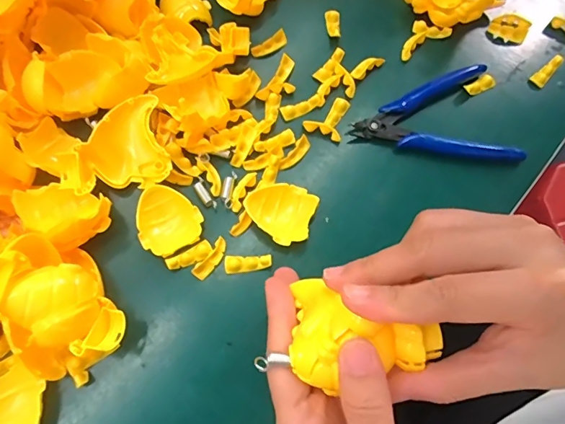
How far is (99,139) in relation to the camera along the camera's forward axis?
27.8 centimetres

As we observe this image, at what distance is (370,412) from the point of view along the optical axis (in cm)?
17.3

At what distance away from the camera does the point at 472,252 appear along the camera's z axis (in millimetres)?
177

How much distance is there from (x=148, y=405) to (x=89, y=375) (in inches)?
1.52

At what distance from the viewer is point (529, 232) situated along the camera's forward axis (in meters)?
0.179

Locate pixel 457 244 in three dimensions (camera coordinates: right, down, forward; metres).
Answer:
(0.073, 0.014, 0.181)

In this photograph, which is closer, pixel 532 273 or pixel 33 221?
pixel 532 273

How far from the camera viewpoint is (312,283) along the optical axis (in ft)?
0.767

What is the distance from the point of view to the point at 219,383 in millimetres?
256

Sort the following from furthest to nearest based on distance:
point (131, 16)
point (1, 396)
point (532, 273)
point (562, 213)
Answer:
point (562, 213)
point (131, 16)
point (1, 396)
point (532, 273)

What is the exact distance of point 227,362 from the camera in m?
0.261

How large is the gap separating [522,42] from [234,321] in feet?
1.030

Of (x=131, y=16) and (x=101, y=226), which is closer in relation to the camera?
(x=101, y=226)

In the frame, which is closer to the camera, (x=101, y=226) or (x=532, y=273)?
(x=532, y=273)

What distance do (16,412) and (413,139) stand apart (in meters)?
0.297

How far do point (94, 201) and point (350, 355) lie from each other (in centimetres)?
19.1

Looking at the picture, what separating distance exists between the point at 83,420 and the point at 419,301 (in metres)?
0.198

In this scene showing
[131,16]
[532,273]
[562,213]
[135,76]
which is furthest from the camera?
[562,213]

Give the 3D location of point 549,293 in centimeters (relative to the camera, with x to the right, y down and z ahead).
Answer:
(9.8, 3.0, 16.1)

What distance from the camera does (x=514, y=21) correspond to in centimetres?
35.5

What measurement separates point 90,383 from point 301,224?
0.156 meters

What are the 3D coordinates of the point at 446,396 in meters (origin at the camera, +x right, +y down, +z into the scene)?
(0.071, 0.080, 0.189)

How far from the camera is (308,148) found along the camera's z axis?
1.012 feet
